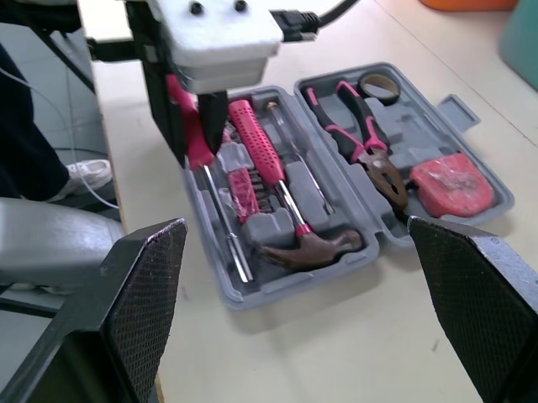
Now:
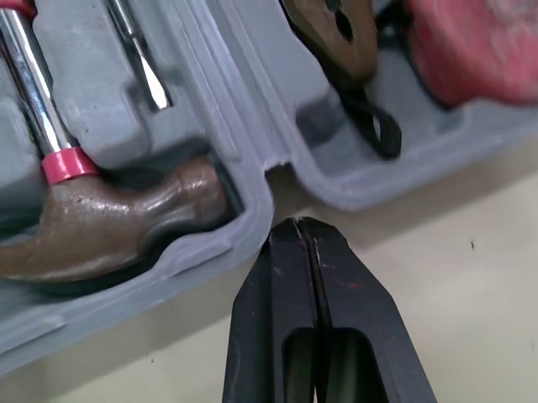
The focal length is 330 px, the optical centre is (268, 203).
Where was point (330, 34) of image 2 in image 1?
[390, 192]
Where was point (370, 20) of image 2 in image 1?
[403, 187]
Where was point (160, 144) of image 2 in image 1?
[332, 225]
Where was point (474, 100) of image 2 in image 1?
[444, 215]
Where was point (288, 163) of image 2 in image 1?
[382, 231]
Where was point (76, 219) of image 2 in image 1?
[313, 245]
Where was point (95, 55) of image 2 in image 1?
[311, 195]
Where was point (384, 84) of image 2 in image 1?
[411, 208]
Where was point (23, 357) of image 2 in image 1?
[299, 287]
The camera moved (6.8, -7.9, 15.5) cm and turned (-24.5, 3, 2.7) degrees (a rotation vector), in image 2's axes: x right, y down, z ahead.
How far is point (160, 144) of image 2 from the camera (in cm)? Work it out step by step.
In image 1: (332, 225)
Lens distortion: small
Corrected for the turn = (332, 225) rotated by (24.5, -3, -2.7) degrees = (315, 76)
Disparity in x = 315 − 160 = 155 px
Pixels from centre = 315 − 268 = 47 px
Depth = (focal length × move right − pixels from centre × move ahead) / disparity = (330 × 6.8 − 47 × 15.5) / 155 = (2244 − 728.5) / 155 = 1515.5 / 155 = 9.8 cm
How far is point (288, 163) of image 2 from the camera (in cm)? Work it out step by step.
In image 1: (382, 231)
Lens distortion: small
Corrected for the turn = (382, 231) rotated by (24.5, -3, -2.7) degrees = (367, 81)
Disparity in y = 81 − 163 = -82 px
Pixels from centre = 81 − 203 = -122 px
Depth = (focal length × move down − pixels from centre × move ahead) / disparity = (330 × (-7.9) − (-122) × 15.5) / (-82) = (-2607 − (-1891)) / (-82) = -716 / (-82) = 8.7 cm
